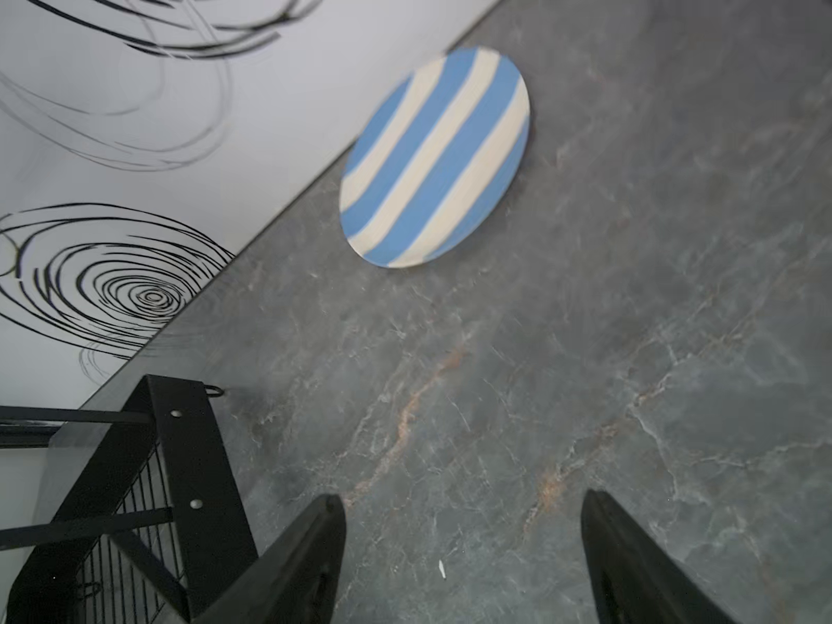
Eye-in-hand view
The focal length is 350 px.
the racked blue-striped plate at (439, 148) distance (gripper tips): 28.7 cm.
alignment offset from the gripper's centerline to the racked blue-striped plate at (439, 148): Left 2.3 cm, up 7.0 cm.
